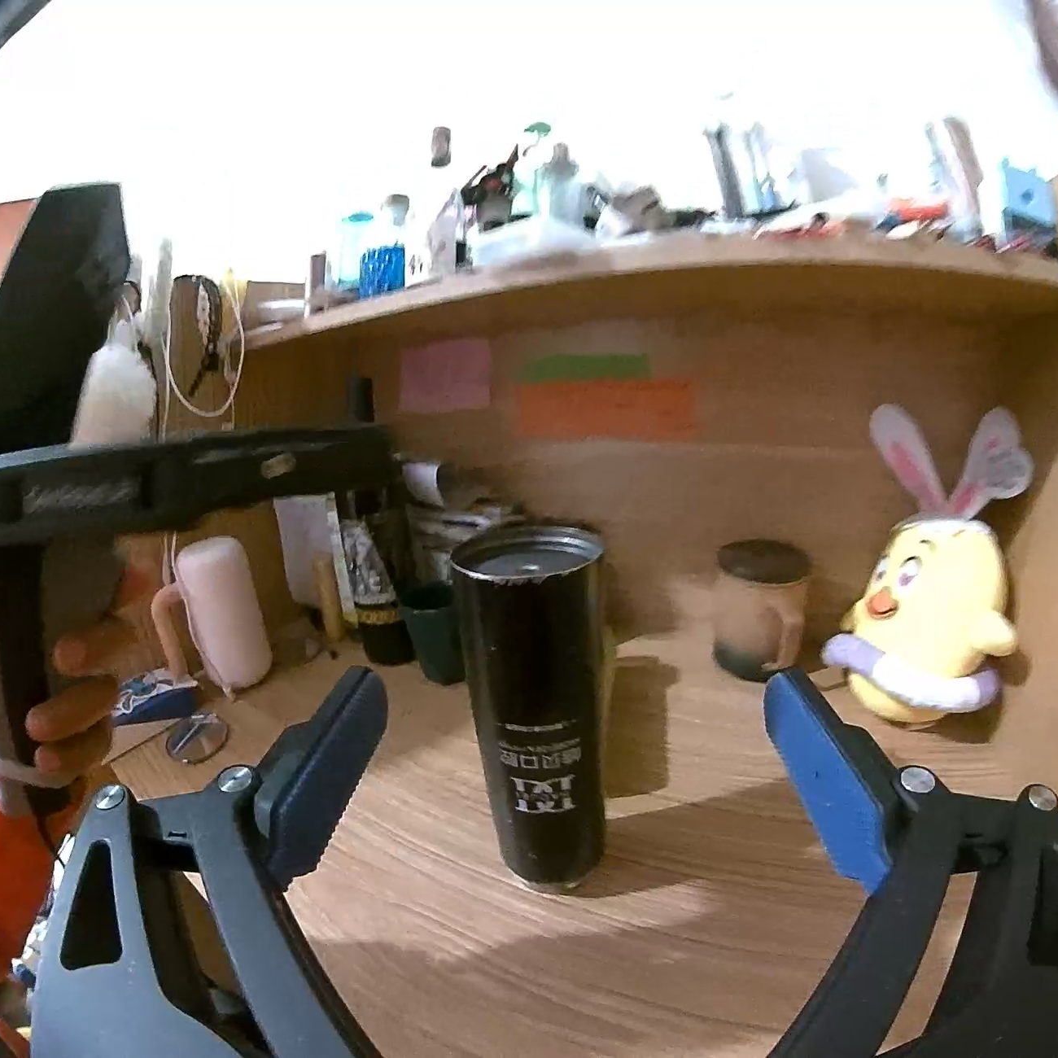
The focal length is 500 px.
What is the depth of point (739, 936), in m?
0.204
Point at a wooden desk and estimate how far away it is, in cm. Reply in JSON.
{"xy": [665, 937], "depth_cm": 21.1}
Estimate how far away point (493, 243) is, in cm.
27.3
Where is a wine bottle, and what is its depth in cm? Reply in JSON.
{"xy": [368, 570], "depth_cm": 47.0}
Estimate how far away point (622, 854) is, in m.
0.276
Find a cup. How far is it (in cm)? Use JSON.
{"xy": [539, 701], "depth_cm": 19.5}
